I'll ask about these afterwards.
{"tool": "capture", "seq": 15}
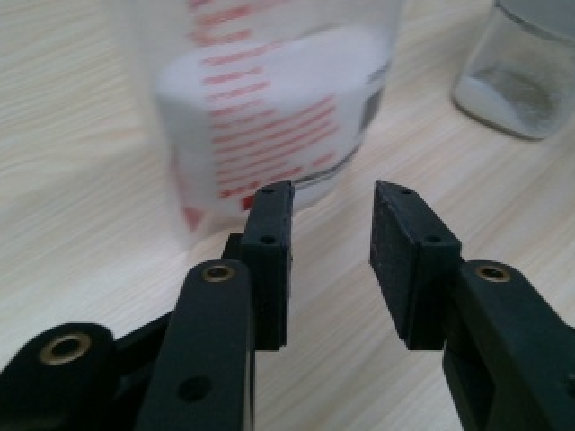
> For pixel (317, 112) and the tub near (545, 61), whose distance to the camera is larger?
tub near (545, 61)
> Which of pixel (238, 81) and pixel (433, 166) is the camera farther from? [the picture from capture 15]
pixel (433, 166)
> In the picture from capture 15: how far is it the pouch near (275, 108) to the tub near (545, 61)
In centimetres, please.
16.9
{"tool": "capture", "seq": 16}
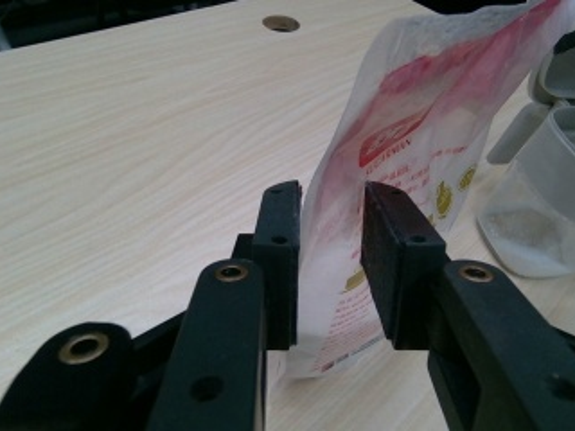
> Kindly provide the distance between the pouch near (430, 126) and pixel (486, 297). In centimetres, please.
6.1
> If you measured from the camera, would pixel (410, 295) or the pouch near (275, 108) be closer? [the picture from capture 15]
pixel (410, 295)
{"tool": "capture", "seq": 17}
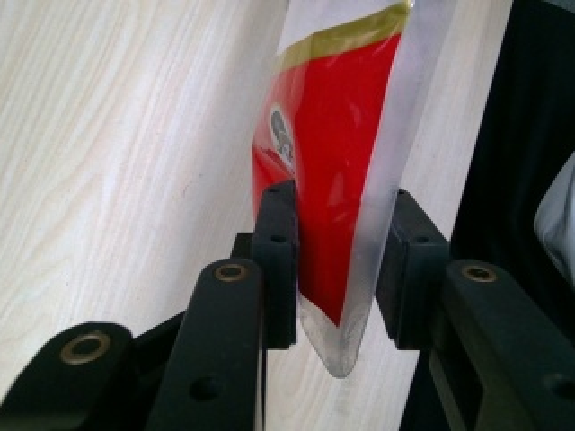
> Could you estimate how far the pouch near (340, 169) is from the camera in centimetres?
7.7
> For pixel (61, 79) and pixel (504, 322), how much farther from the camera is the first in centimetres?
22.0
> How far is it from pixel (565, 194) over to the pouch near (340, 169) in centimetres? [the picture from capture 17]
32.5
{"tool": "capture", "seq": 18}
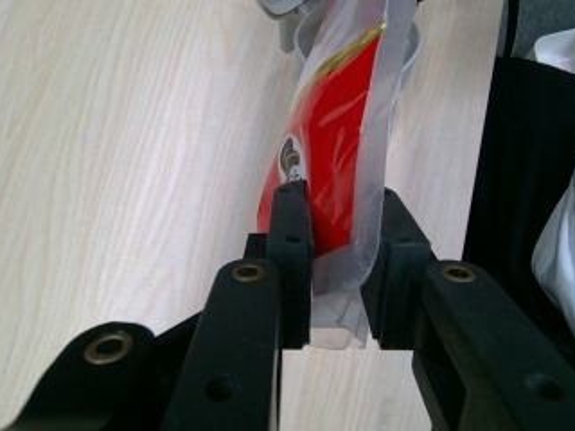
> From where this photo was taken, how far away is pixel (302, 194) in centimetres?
11.3
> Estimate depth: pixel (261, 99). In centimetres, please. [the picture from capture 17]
27.6
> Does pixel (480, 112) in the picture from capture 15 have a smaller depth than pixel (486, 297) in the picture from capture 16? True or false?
false
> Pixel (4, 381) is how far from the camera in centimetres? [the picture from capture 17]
24.6
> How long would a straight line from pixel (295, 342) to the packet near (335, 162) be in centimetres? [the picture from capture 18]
4.4
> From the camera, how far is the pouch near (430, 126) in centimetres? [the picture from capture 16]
11.1
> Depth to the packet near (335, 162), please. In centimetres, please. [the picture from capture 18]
9.6
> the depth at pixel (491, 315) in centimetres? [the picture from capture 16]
6.1
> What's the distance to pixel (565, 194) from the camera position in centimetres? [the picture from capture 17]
31.5
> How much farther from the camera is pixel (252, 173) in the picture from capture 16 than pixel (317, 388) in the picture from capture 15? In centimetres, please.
17.2
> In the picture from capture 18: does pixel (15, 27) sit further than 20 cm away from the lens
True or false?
true
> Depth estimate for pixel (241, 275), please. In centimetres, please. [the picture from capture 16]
7.5
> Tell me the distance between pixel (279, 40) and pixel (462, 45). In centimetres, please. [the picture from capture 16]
42.3
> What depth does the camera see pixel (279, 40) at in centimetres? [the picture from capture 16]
47.9
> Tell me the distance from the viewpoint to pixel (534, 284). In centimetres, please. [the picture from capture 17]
31.7
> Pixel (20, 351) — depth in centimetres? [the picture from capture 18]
33.7
